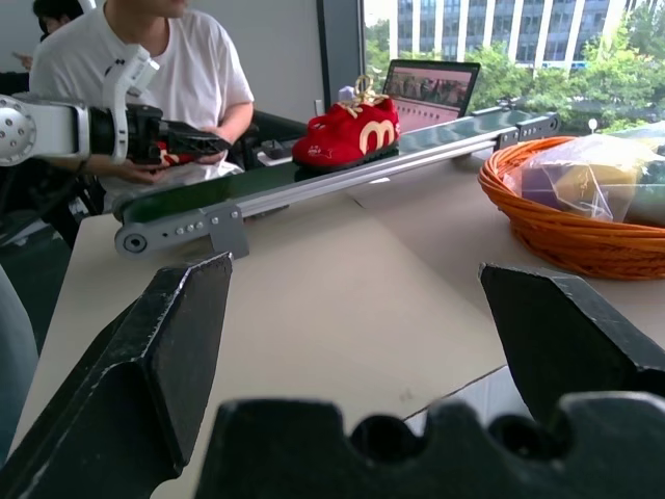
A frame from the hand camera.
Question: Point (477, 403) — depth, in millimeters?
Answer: In this image, the depth of point (477, 403) is roughly 222 mm.

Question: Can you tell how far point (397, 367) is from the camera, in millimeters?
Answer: Point (397, 367) has a depth from the camera of 293 mm.

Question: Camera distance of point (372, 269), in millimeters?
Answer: The depth of point (372, 269) is 413 mm.

